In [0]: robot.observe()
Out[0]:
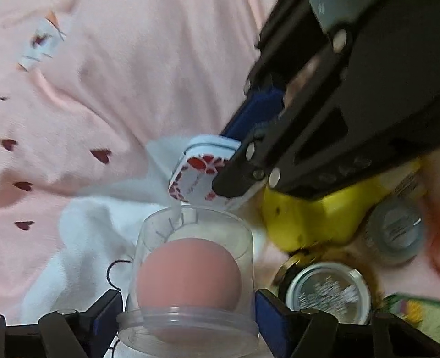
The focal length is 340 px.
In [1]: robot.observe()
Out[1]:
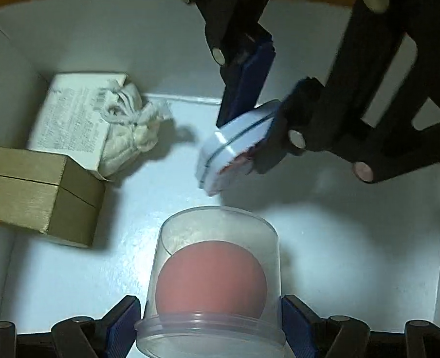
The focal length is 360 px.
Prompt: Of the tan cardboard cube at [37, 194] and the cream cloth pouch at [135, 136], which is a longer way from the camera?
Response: The cream cloth pouch

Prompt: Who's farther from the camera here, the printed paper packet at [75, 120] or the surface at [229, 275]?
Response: The printed paper packet at [75, 120]

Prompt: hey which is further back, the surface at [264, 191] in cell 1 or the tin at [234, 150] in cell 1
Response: The surface at [264, 191] in cell 1

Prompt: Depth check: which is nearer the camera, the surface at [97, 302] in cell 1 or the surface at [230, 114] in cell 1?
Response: The surface at [230, 114] in cell 1

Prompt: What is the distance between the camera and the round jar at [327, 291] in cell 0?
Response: 7.3 inches

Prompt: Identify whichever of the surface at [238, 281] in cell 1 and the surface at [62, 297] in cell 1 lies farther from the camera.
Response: The surface at [62, 297] in cell 1

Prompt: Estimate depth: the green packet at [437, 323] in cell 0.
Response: 6.5 inches

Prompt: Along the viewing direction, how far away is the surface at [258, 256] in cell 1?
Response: 5.4 inches

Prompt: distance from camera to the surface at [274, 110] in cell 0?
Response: 6.6 inches

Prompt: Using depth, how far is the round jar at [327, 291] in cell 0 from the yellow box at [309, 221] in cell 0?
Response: 1.7 inches

